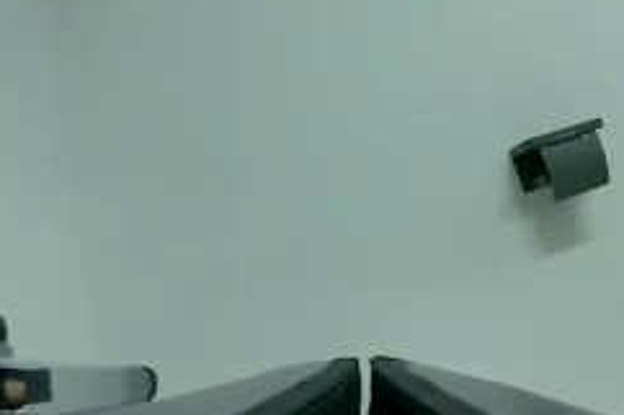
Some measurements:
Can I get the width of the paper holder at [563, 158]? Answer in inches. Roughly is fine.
7 in.
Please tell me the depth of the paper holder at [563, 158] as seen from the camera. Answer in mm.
690 mm.
